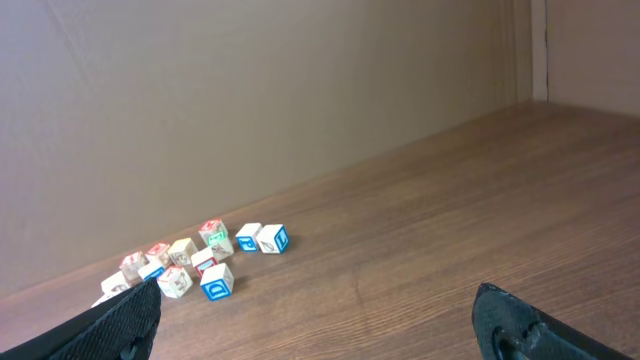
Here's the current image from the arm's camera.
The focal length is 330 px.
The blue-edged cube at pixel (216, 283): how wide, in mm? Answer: 39
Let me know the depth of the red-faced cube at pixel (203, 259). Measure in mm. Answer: 451
